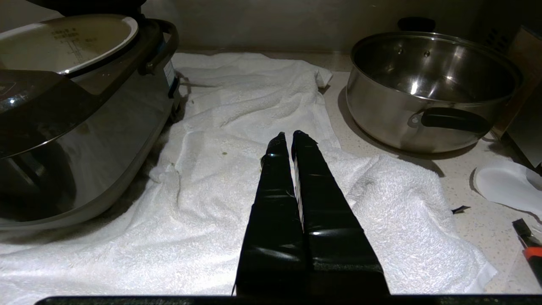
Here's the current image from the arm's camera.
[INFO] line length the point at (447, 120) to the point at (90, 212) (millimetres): 439
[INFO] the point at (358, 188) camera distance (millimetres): 322
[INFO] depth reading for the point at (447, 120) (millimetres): 320
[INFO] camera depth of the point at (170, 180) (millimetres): 394
